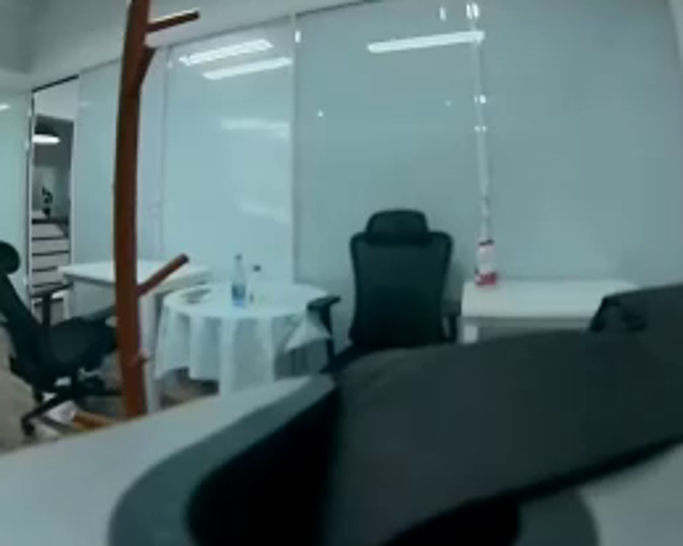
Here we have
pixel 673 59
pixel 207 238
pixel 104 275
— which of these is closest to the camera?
pixel 673 59

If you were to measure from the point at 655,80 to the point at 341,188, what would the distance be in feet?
6.191

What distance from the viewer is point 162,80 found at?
2.643 m

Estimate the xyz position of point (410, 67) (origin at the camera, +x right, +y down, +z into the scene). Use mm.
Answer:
(407, -1173, 2070)

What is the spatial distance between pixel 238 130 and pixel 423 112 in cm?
122.1

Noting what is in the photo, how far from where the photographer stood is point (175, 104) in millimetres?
2622

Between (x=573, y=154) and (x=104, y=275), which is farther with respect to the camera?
(x=104, y=275)

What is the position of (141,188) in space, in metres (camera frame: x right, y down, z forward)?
(-1.551, -0.609, 2.820)

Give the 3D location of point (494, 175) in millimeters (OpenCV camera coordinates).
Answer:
(833, -507, 2030)

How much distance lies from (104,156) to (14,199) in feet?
4.978

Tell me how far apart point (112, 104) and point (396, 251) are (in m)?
2.692

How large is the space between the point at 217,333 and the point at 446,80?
1.776 meters

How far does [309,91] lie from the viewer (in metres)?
2.276

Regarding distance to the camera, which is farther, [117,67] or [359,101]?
[117,67]

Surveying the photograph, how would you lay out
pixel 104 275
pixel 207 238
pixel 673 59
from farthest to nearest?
pixel 207 238
pixel 104 275
pixel 673 59

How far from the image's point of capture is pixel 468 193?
2.090m

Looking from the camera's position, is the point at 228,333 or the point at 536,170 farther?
the point at 536,170

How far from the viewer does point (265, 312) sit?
1.737 metres

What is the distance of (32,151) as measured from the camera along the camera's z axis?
11.346 feet

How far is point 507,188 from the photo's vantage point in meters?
2.019

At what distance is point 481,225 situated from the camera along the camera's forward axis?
6.879 ft

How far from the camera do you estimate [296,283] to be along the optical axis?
248.4cm

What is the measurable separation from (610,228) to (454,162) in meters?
0.913
